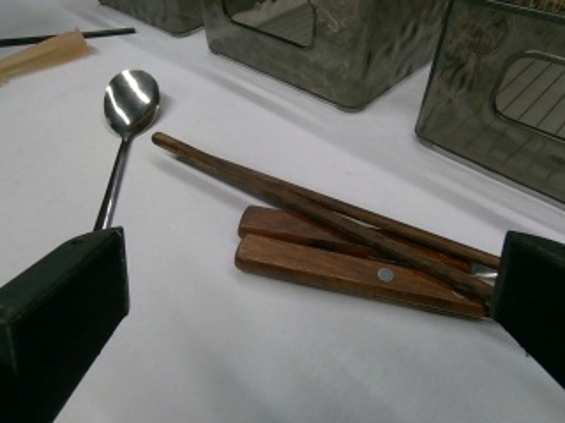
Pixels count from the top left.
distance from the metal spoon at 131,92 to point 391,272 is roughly 19 cm
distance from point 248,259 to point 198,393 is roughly 5 cm
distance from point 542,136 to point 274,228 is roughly 12 cm
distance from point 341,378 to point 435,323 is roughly 4 cm
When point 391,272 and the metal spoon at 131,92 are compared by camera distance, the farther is the metal spoon at 131,92.
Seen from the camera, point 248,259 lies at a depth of 16 cm.
